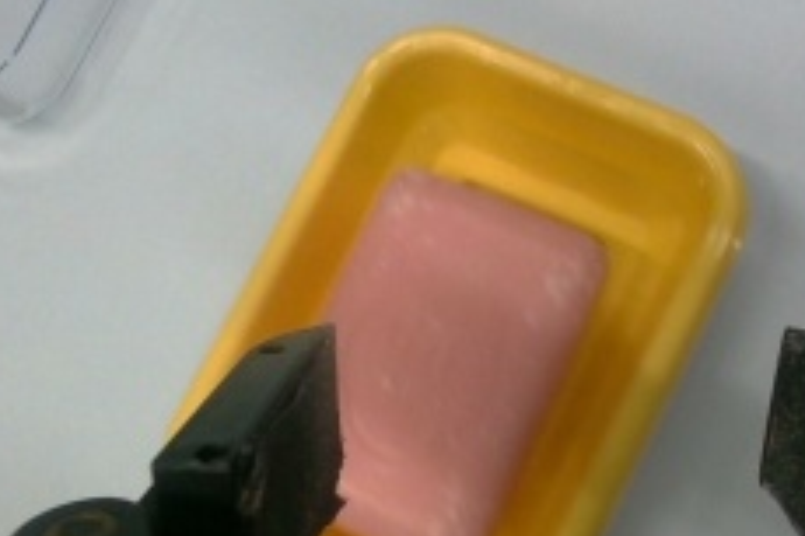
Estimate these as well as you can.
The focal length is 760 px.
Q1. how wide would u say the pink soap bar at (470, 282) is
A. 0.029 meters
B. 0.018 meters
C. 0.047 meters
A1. C

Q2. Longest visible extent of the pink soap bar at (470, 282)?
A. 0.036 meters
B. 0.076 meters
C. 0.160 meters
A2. B

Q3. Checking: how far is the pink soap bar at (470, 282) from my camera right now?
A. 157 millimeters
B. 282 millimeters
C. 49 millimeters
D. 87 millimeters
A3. A

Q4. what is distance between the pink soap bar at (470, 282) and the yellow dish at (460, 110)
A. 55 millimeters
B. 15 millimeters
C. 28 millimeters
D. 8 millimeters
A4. A

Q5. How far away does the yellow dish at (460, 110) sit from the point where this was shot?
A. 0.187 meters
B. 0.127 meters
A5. A

